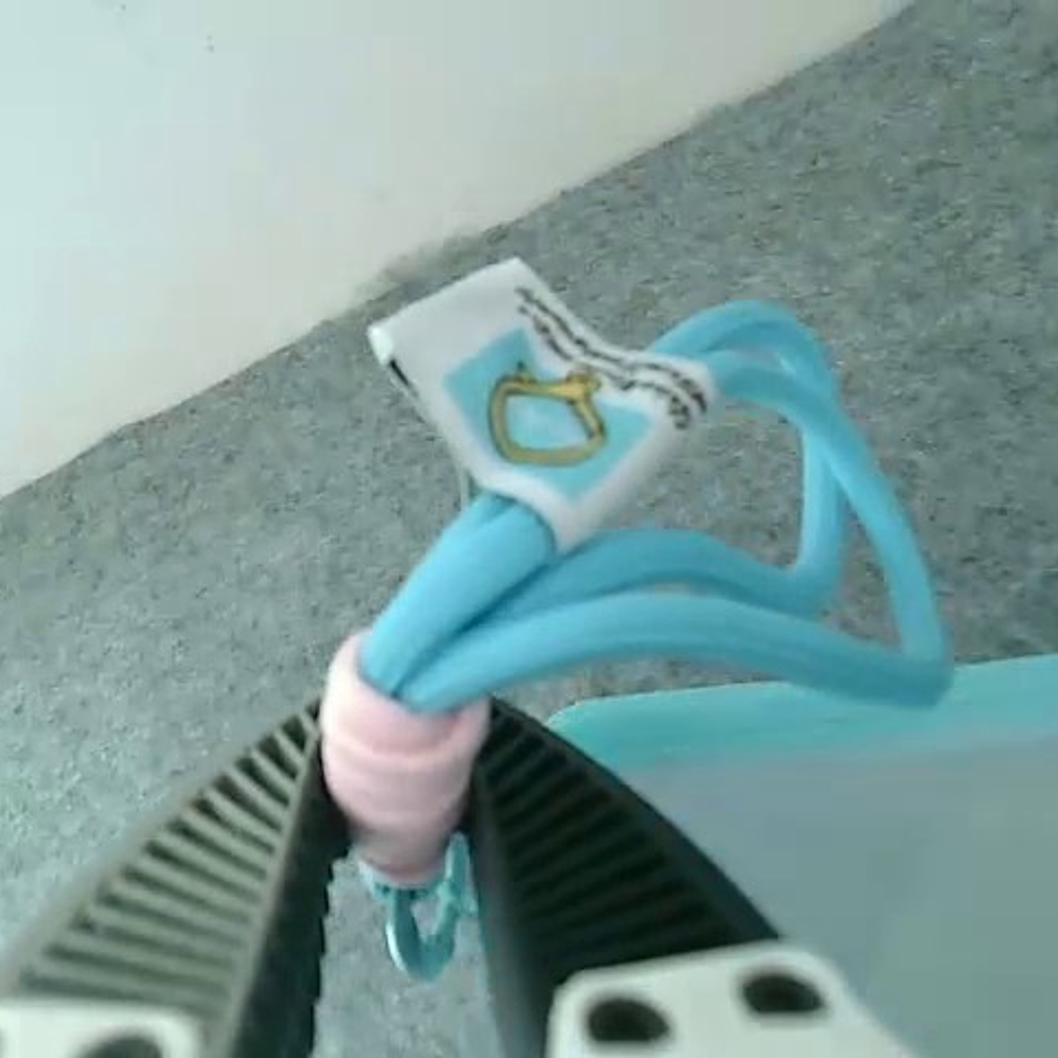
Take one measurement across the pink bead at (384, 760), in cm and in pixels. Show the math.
Actual span ~ 1.6 cm
Opposite edges: (323, 743), (467, 785)
Span in pixels = sqrt((467 - 323)**2 + (785 - 743)**2) = 150 px
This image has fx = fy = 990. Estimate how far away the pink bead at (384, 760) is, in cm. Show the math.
Distance = focal length * actual span / span in pixels = 990 * 1.6 / 150 = 10.6 cm
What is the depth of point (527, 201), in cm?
43.5
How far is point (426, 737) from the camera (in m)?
0.102
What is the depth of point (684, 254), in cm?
35.9
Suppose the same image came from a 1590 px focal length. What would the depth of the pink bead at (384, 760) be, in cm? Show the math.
Distance = focal length * actual span / span in pixels = 1590 * 1.6 / 150 = 17.0 cm
